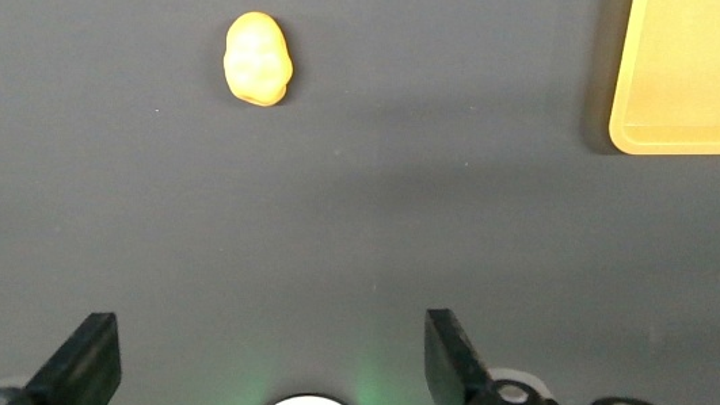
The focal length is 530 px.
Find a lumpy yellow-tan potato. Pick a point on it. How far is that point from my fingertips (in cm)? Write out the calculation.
Where the fingertips would meet: pixel (273, 345), depth ~ 16.4 cm
Lumpy yellow-tan potato: pixel (258, 67), depth ~ 51.0 cm
Ahead = object depth - fingertip depth = 51.0 - 16.4 = 34.6 cm
Right of the fingertips ~ -3.6 cm
Down from the fingertips ~ -13.9 cm
Straight-line distance = sqrt(ahead**2 + right**2 + down**2) = sqrt(34.6**2 + (-3.6)**2 + (-13.9)**2) = 37.5 cm
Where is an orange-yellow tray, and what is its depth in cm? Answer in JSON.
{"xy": [674, 106], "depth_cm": 57.3}
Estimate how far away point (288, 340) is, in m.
0.682
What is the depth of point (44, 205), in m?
0.620
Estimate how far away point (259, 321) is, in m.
0.672
